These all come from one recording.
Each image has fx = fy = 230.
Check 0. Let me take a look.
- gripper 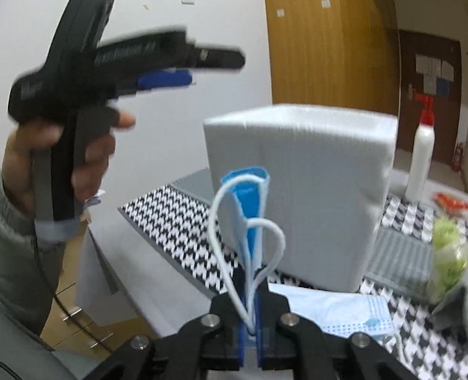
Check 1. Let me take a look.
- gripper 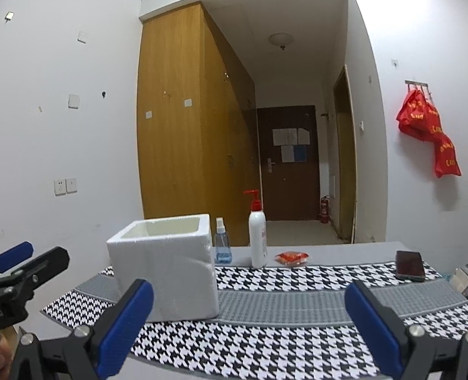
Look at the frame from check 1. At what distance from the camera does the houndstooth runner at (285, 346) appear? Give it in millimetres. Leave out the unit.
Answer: 277
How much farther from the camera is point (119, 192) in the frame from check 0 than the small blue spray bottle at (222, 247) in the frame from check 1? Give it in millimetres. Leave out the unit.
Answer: 481
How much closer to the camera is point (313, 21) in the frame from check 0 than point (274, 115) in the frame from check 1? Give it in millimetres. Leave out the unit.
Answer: 2825
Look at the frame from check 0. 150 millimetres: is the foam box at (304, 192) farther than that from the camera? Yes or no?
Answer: yes
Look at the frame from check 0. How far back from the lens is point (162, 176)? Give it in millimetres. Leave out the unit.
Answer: 1263
